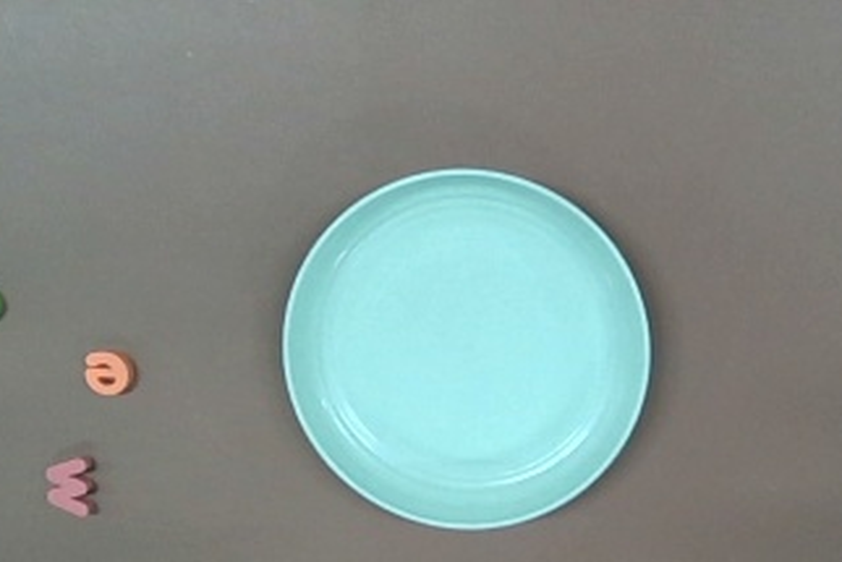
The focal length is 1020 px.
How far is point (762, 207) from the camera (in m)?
0.545
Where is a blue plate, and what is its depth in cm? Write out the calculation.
Position in the image: (469, 335)
Edges: (283, 348), (647, 348)
Apparent span = 647 - 283 = 364 px
True span ≈ 19.6 cm
Distance from the camera = focal length · true span / apparent span = 1020 · 19.6 / 364 = 54.9 cm
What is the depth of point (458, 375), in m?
0.568
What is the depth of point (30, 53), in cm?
54.0
